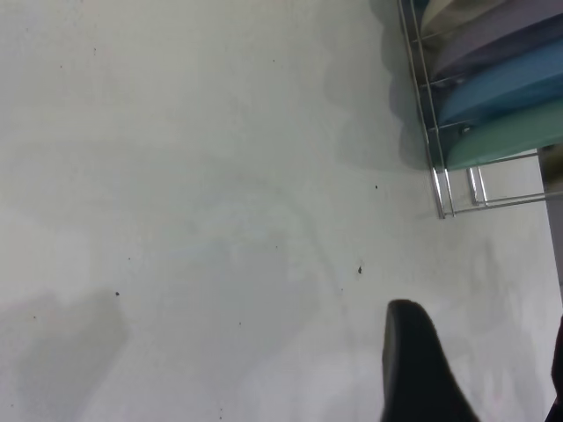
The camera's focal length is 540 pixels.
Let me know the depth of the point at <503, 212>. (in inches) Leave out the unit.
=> 23.3
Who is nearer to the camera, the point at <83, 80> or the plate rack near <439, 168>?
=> point at <83, 80>
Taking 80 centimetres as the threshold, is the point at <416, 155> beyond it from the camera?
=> Nope.
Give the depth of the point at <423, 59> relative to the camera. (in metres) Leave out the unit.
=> 0.443
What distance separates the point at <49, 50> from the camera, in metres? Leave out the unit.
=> 0.194
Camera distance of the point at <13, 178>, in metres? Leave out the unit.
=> 0.179
